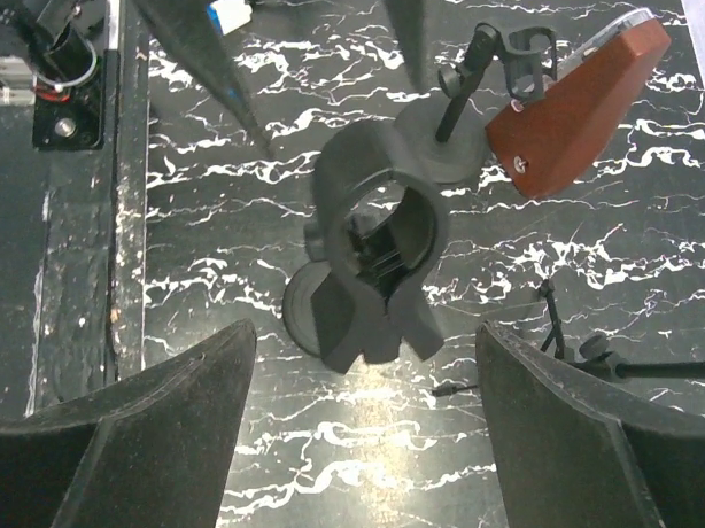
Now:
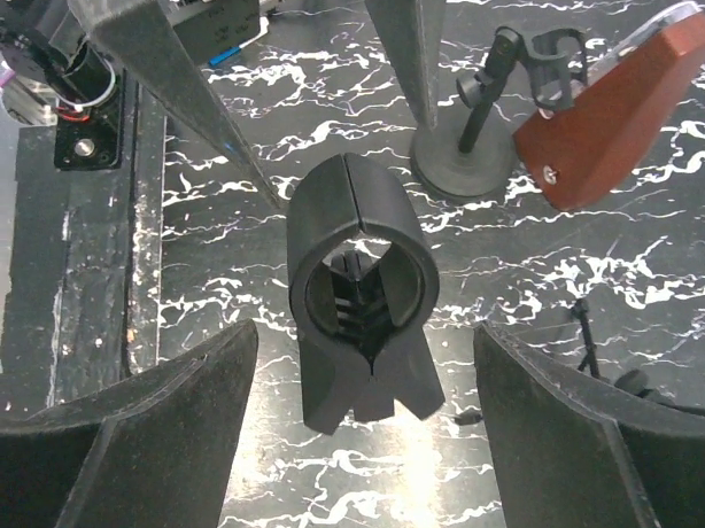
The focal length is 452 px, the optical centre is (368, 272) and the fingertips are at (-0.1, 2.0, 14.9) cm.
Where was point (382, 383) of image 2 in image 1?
[394, 323]
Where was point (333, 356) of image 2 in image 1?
[354, 294]
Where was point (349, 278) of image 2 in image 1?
[359, 236]
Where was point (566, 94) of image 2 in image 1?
[538, 87]
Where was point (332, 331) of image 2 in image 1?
[354, 271]
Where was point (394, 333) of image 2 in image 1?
[407, 275]
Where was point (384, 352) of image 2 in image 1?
[398, 292]
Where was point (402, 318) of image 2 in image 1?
[414, 261]
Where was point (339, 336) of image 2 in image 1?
[359, 277]
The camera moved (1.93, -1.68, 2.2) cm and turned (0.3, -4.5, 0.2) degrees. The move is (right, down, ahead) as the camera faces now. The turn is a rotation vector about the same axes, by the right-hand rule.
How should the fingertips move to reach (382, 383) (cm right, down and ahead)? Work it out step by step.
In image 1: (394, 323)
Lens distortion: small
With the camera's turn undone = (394, 323) rotated by (-0.3, 4.5, -0.2) degrees = (430, 326)
Shift in y = 326 - 383 = -57 px
Pixels from centre = 326 - 272 = 54 px
Depth = (focal length · move down - pixels from centre · move ahead) / shift = (452 · (-1.68) - 54 · 2.2) / (-57) = (-759.36 - 118.8) / (-57) = -878.16 / (-57) = 15.4 cm
Right of the camera = (x - centre x) · depth / focal length = (382 - 368) · 15.4 / 452 = 0.5 cm
Down from the camera = (y - centre y) · depth / focal length = (383 - 272) · 15.4 / 452 = 3.8 cm
Offset = (right, down, depth) - fingertips = (0.5, 3.8, 15.4) - (-0.1, 2.0, 14.9) = (0.6, 1.8, 0.5) cm
Would closing now pinch that exact spot? maybe
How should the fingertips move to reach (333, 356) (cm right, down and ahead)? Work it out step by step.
In image 1: (354, 294)
Lens distortion: small
With the camera's turn undone = (354, 294) rotated by (-0.3, 4.5, -0.2) degrees = (390, 296)
Shift in y = 296 - 356 = -60 px
Pixels from centre = 296 - 272 = 24 px
Depth = (focal length · move down - pixels from centre · move ahead) / shift = (452 · (-1.68) - 24 · 2.2) / (-60) = (-759.36 - 52.8) / (-60) = -812.16 / (-60) = 13.5 cm
Right of the camera = (x - centre x) · depth / focal length = (333 - 368) · 13.5 / 452 = -1.0 cm
Down from the camera = (y - centre y) · depth / focal length = (356 - 272) · 13.5 / 452 = 2.5 cm
Offset = (right, down, depth) - fingertips = (-1.0, 2.5, 13.5) - (-0.1, 2.0, 14.9) = (-0.9, 0.5, -1.4) cm
Would closing now pinch that exact spot? yes
